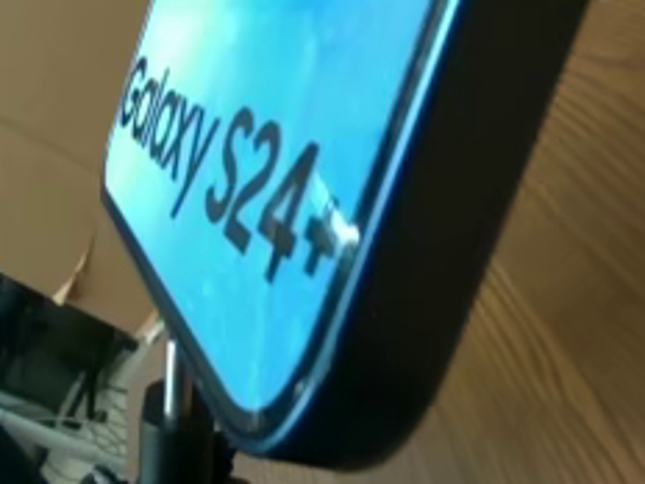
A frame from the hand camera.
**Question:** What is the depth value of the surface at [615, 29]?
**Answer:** 507 millimeters.

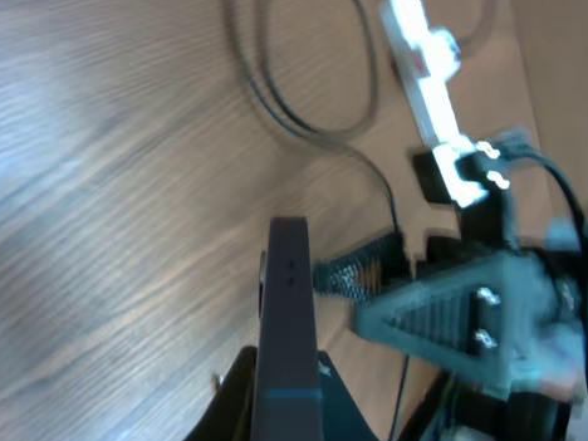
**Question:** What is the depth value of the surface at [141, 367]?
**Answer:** 308 millimeters.

